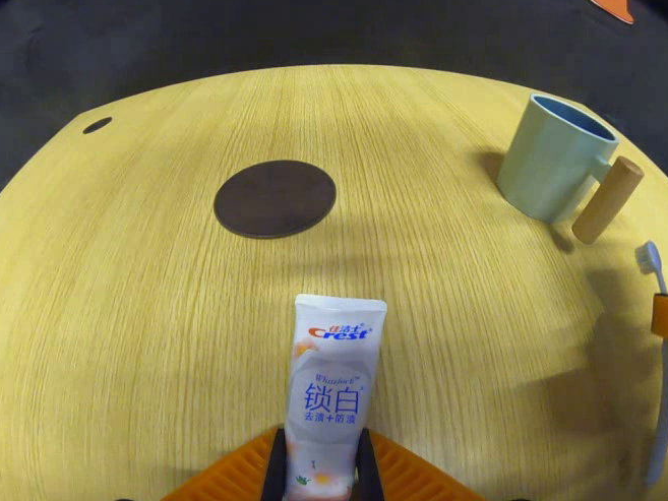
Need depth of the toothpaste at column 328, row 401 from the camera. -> 0.112 m.
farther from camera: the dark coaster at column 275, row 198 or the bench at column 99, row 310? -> The dark coaster.
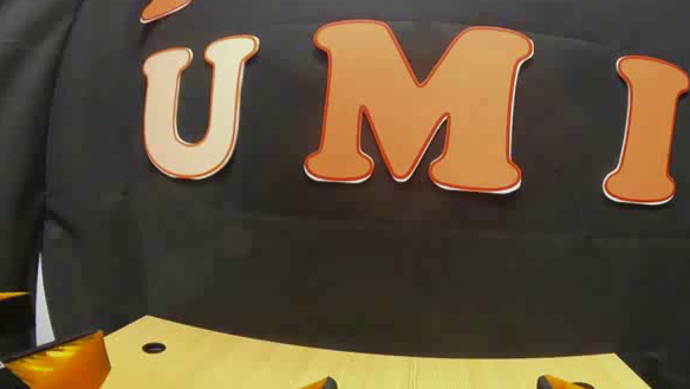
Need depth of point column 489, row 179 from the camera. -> 0.569 m.
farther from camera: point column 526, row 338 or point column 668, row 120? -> Point column 526, row 338.
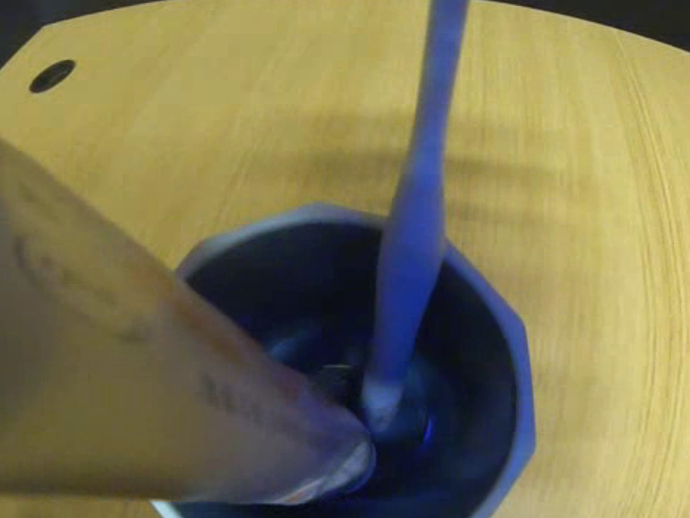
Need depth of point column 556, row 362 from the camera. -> 0.205 m.
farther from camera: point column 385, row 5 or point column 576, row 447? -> Point column 385, row 5.
